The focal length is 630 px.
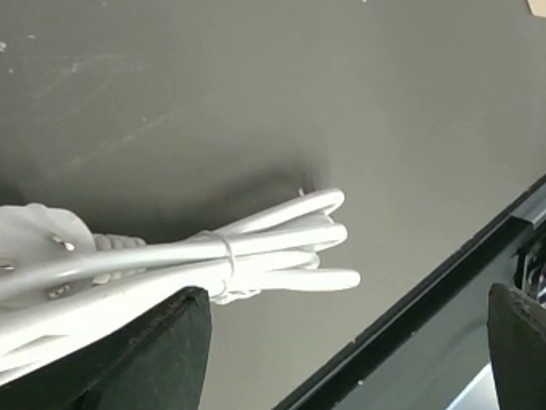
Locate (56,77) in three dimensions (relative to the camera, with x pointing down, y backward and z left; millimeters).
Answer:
(-38, -194, 64)

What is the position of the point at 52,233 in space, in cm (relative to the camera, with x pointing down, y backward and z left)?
(0.8, -18.4, 6.2)

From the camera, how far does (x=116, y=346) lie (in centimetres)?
10.6

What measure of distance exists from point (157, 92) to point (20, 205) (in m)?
0.057

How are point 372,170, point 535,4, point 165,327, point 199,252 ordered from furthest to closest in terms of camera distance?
point 535,4 > point 372,170 > point 199,252 > point 165,327

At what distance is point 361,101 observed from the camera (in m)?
0.290

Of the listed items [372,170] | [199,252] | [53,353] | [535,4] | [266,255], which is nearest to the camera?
[53,353]

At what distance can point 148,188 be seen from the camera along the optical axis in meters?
0.231

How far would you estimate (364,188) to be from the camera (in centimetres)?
31.8

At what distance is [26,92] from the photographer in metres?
0.190

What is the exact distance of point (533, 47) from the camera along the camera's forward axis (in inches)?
15.00

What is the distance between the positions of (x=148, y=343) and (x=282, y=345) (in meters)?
0.221

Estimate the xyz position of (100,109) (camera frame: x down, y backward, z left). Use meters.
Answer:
(-0.030, -0.207, 0.055)

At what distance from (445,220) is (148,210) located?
0.714 ft

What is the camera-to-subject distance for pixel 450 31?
0.316m

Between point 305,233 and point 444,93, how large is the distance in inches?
5.25

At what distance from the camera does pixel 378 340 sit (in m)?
0.400

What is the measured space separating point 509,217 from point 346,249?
20.4 centimetres

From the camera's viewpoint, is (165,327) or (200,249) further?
(200,249)

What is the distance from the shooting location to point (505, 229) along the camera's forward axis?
471 millimetres

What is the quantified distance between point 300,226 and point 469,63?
0.507 feet

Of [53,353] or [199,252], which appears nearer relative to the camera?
[53,353]

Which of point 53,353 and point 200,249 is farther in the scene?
point 200,249
